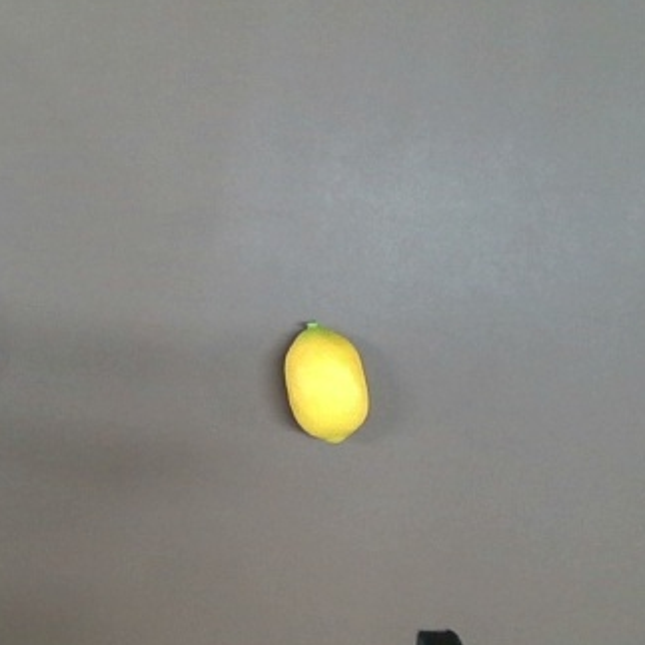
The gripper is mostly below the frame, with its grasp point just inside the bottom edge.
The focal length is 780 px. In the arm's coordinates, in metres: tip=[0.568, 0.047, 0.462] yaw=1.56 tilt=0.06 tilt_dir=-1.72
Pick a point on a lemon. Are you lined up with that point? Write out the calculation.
Lemon: at (328, 398)
Going straight down, the gripper lands at: (258, 375)
Error right in the image ≈ 0.052 m
Error up in the image ≈ -0.008 m
Image right, in the arm's axes = (cos(yaw), sin(yaw)) = (cos(1.56), sin(1.56)) = (0.011, 1.000)
Image up, in the arm's axes = (-sin(yaw), cos(yaw)) = (-1.000, 0.011)
Move = error right × image right + error up × image up = 0.052 × (0.011, 1.000) + (-0.008) × (-1.000, 0.011) = (0.009, 0.052) m
New position = tip + move = (0.568, 0.047) + (0.009, 0.052) = (0.577, 0.099) m
Length of the move = √(0.009² + 0.052²) = 0.053 m
Lined up (within 0.02 m)? 0.053 ≥ 0.02, so no
